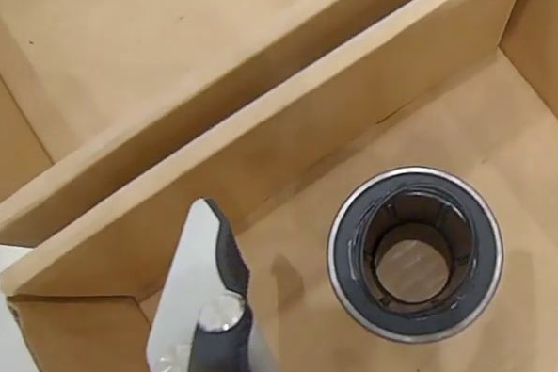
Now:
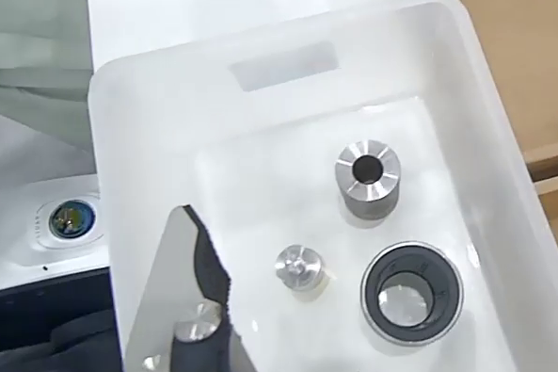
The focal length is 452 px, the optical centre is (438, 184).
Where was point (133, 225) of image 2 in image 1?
out of view
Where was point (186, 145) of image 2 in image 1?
out of view
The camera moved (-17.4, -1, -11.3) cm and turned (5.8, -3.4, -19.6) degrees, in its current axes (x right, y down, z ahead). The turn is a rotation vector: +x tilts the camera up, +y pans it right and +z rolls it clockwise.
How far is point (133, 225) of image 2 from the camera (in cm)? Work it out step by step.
Match in image 1: out of view, so can't triangulate
Depth by eye: about 21.3 cm
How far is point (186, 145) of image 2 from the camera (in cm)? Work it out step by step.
Match in image 1: out of view, so can't triangulate
Depth by eye: about 30.6 cm
